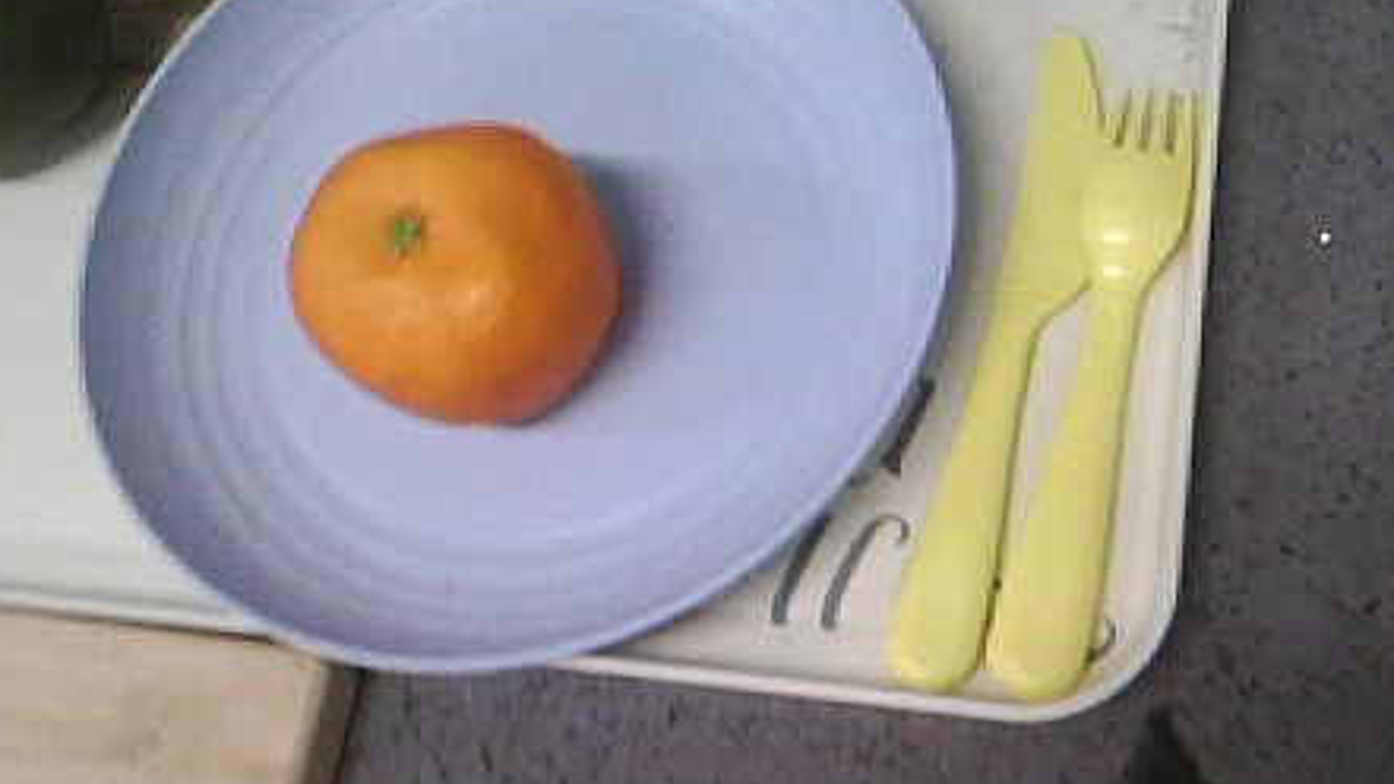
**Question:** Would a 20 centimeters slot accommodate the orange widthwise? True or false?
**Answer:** True

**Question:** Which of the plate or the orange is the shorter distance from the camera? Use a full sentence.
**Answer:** In this photo, of the plate and the orange, the one closer to the camera is the orange.

